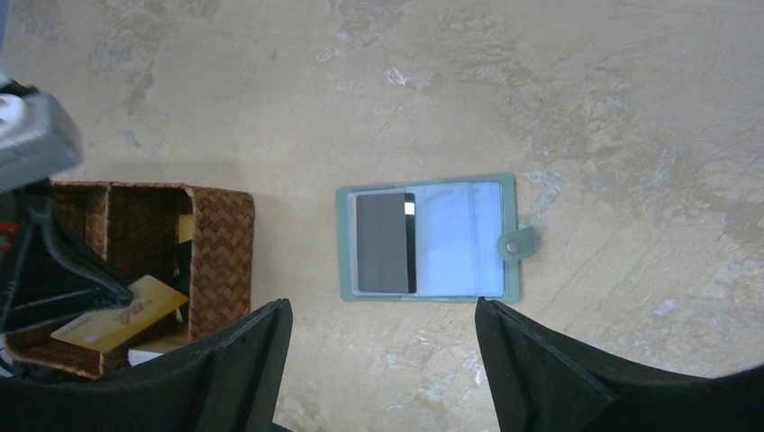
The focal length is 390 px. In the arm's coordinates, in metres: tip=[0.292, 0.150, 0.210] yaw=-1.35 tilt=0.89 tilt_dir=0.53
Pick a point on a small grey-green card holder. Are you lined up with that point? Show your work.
Small grey-green card holder: pixel (433, 243)
Where the gripper would land if lowered vertically: (464, 285)
Gap right in the picture ≈ -0.026 m
Gap up in the picture ≈ 0.036 m
Picture right, in the arm's axes = (cos(yaw), sin(yaw)) = (cos(-1.35), sin(-1.35)) = (0.219, -0.976)
Picture up, in the arm's axes = (-sin(yaw), cos(yaw)) = (0.976, 0.219)
Move = gap right · picture right + gap up · picture up = -0.026 · (0.219, -0.976) + 0.036 · (0.976, 0.219) = (0.029, 0.033) m
Target = tip + move = (0.292, 0.150) + (0.029, 0.033) = (0.321, 0.183) m
Distance to move = √(0.029² + 0.033²) = 0.044 m
Lined up (within 0.02 m)? 0.044 ≥ 0.02, so no
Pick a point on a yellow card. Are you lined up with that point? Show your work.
Yellow card: pixel (102, 328)
Where the gripper would land if lowered vertically: (464, 285)
Gap right in the picture ≈ -0.287 m
Gap up in the picture ≈ -0.034 m
Picture right, in the arm's axes = (cos(yaw), sin(yaw)) = (cos(-1.35), sin(-1.35)) = (0.219, -0.976)
Picture up, in the arm's axes = (-sin(yaw), cos(yaw)) = (0.976, 0.219)
Move = gap right · picture right + gap up · picture up = -0.287 · (0.219, -0.976) + (-0.034) · (0.976, 0.219) = (-0.096, 0.273) m
Target = tip + move = (0.292, 0.150) + (-0.096, 0.273) = (0.196, 0.423) m
Distance to move = √((-0.096)² + 0.273²) = 0.289 m
Lined up (within 0.02 m)? 0.289 ≥ 0.02, so no
